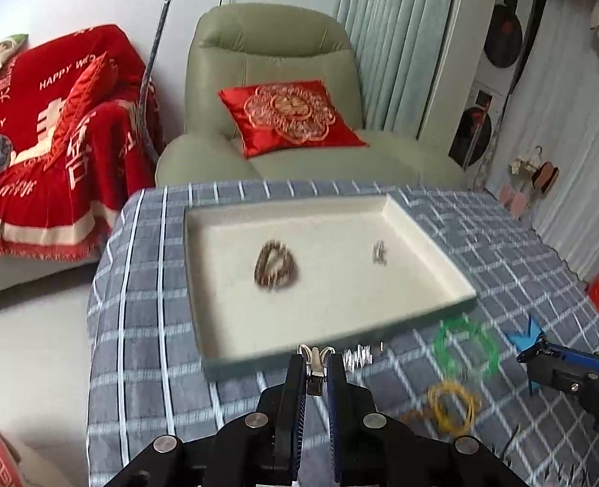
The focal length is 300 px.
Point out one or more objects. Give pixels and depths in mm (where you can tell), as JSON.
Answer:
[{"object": "yellow ring", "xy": [453, 406]}, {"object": "green bangle", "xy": [466, 347]}, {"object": "small silver hair clip", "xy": [316, 370], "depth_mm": 120}, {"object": "beaded bracelet", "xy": [276, 264]}, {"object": "cream tray", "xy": [428, 251], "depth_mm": 354}, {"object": "green armchair", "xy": [266, 103], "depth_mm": 911}]

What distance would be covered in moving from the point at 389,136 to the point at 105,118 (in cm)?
97.0

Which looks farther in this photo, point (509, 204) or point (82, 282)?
point (509, 204)

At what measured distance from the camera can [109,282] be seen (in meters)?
0.269

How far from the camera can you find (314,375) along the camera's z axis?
0.385 feet

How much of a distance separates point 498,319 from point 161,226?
433 millimetres

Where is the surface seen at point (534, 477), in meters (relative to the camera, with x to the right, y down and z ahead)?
(0.212, 0.201, 0.136)

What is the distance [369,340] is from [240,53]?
120.1 centimetres

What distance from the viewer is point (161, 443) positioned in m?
0.060

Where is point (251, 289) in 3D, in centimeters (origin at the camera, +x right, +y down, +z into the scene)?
(-4.7, 4.4, 28.3)

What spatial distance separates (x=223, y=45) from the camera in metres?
0.975

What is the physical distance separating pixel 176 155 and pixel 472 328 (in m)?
0.716

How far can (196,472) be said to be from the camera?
2.27 inches

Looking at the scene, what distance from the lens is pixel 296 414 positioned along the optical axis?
7.7 cm

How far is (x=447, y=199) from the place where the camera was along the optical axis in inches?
21.21

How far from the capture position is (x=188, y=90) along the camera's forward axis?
3.326ft

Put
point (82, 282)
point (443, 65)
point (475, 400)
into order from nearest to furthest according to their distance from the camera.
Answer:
point (475, 400) → point (82, 282) → point (443, 65)

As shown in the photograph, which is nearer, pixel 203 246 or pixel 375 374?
pixel 375 374
